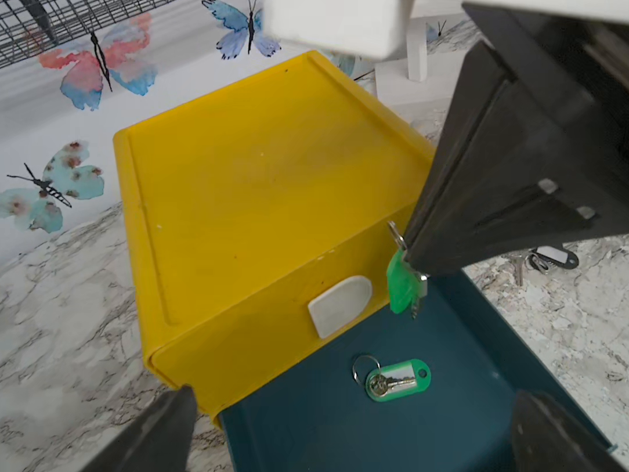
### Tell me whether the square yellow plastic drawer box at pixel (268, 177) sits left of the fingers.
yep

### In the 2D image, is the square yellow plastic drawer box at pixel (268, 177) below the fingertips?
nope

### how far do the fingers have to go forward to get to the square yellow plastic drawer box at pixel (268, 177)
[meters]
0.154 m

